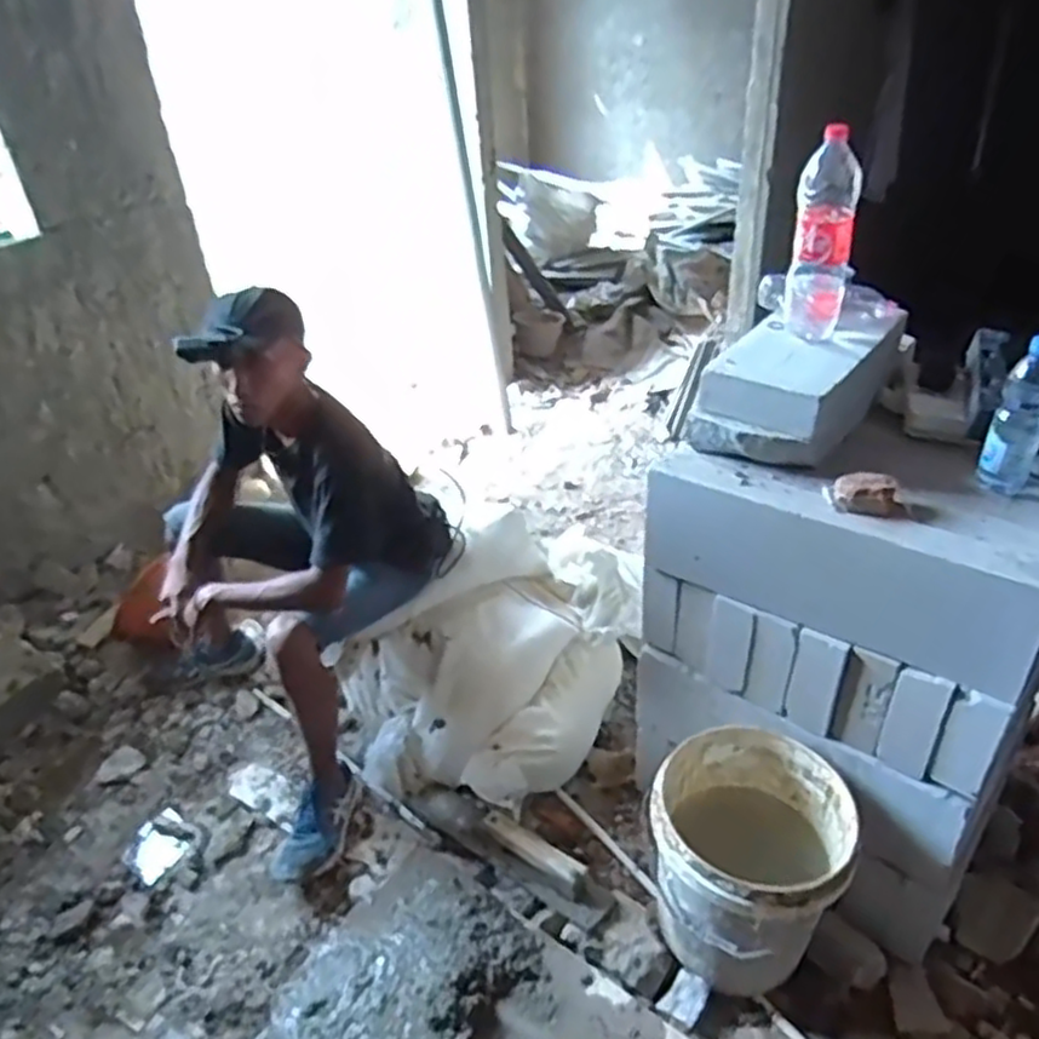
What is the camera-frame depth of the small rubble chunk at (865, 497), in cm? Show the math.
Edges: (825, 491), (903, 502)
Real span across the line of sight: about 11.6 cm
Apparent span = sqrt((903 - 825)^2 + (502 - 491)^2) = 79 px
Focal length: about 810 px
Distance = focal length * real span / apparent span = 810 * 11.6 / 79 = 118.9 cm
